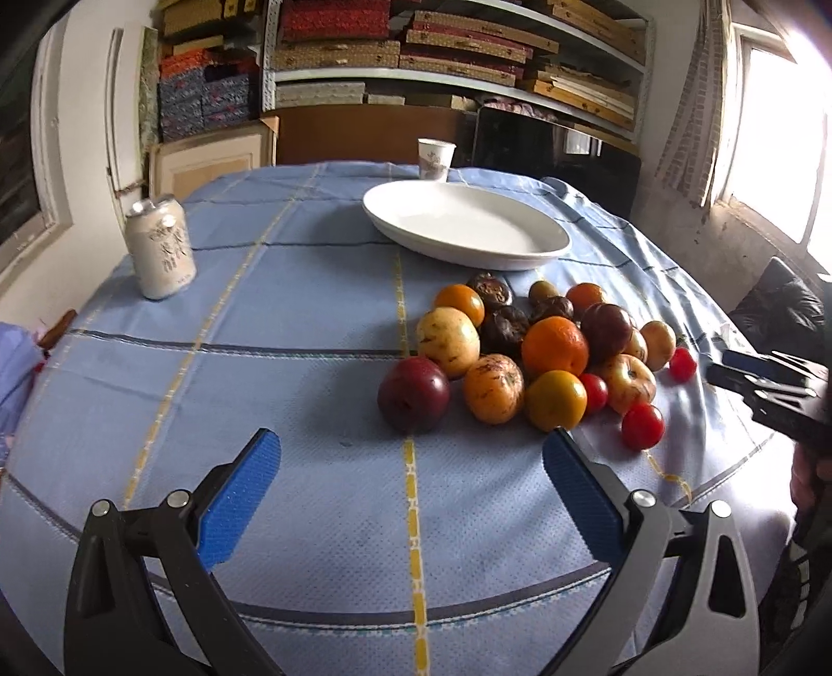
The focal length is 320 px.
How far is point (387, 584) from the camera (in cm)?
10.4
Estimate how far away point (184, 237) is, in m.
0.235
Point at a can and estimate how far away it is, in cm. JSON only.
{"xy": [157, 238], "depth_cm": 20.3}
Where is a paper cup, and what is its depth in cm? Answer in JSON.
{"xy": [434, 153], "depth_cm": 52.8}
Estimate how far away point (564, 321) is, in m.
0.194
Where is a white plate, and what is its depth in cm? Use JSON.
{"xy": [460, 224], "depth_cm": 40.4}
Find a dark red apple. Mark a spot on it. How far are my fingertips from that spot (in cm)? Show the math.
Where the fingertips would meet: pixel (410, 426), depth ≈ 13.1 cm
Dark red apple: pixel (414, 395), depth ≈ 15.8 cm
Ahead = object depth - fingertip depth = 15.8 - 13.1 = 2.7 cm
Right of the fingertips ≈ 0.2 cm
Down from the fingertips ≈ -0.9 cm
Distance = √(ahead² + right² + down²) = √(2.7² + 0.2² + (-0.9)²) = 2.9 cm
